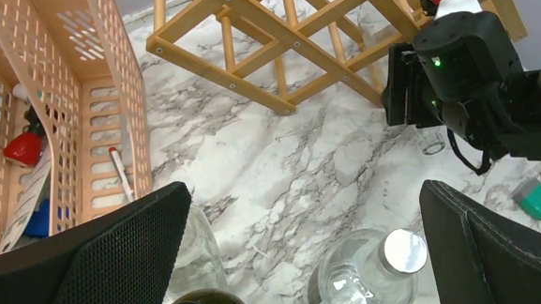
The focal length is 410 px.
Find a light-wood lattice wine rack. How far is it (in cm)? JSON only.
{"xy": [235, 6], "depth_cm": 40.4}
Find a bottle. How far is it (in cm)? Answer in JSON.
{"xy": [359, 292], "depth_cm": 33.8}
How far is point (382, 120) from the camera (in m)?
0.63
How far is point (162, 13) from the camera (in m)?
0.44
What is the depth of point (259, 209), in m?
0.53
